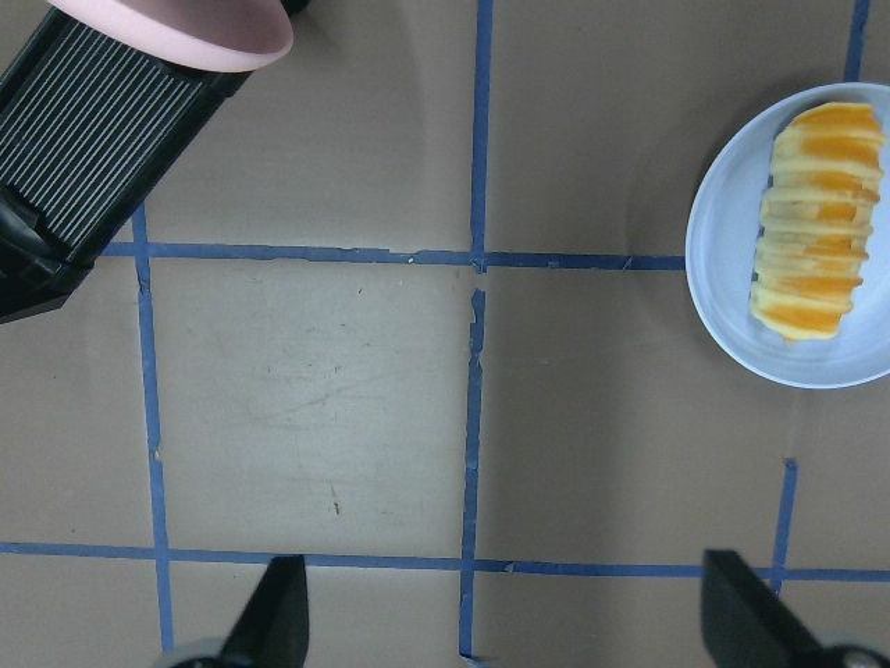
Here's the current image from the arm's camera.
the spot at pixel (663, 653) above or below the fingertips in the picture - Below
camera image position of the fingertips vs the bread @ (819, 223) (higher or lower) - Lower
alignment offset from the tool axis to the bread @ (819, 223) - Right: 214 mm / up: 100 mm
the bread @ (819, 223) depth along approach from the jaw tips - 251 mm
